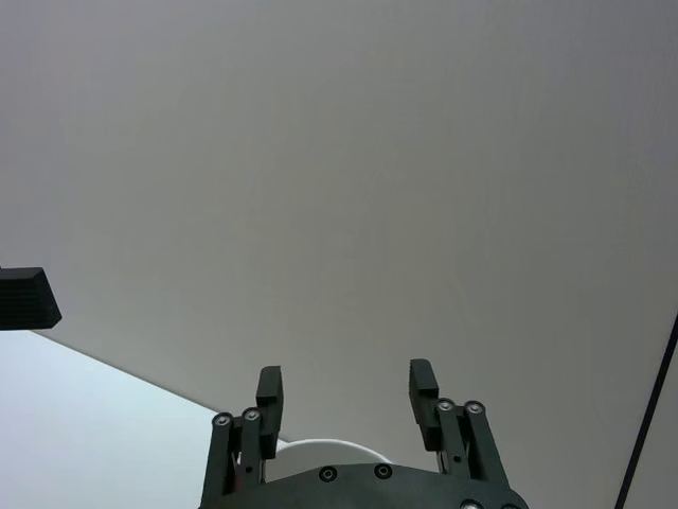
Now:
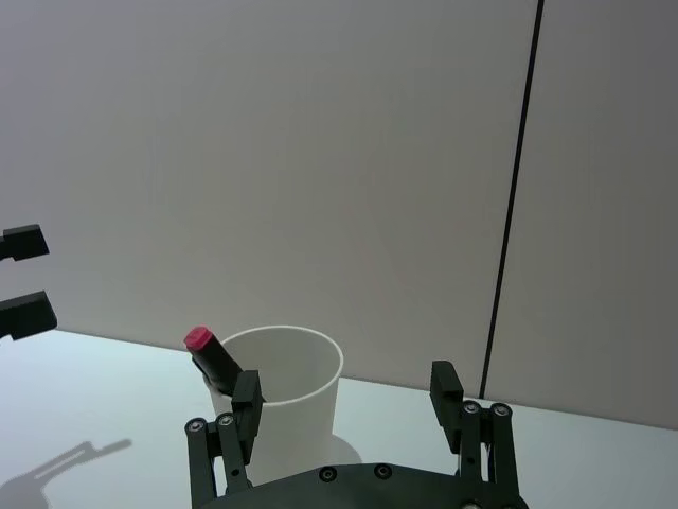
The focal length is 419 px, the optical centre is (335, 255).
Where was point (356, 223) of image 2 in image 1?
[452, 310]
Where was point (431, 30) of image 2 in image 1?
[591, 84]
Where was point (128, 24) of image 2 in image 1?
[226, 57]
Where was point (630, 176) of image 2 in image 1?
out of view
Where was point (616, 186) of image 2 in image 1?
out of view
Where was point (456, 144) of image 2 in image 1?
[605, 233]
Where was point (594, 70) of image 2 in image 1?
out of view
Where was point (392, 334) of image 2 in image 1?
hidden
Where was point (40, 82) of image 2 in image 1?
[133, 109]
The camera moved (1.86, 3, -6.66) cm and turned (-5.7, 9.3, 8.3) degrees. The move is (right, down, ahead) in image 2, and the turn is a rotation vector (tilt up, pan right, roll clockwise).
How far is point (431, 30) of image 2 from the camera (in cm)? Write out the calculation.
Same point in image 1: (591, 84)
Lens distortion: small
Corrected for the turn = (591, 84) rotated by (5.7, -9.3, -8.3) degrees = (487, 19)
Shift in x = 487 − 431 = 56 px
Pixels from centre = 487 − 335 = 152 px
Depth = (focal length × move right − pixels from centre × move ahead) / shift = (419 × 1.86 − 152 × (-6.66)) / 56 = (779.34 − (-1012.32)) / 56 = 1791.66 / 56 = 32.0 cm
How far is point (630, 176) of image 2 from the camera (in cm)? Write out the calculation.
Same point in image 1: out of view, so can't triangulate
Depth ≈ 31.0 cm
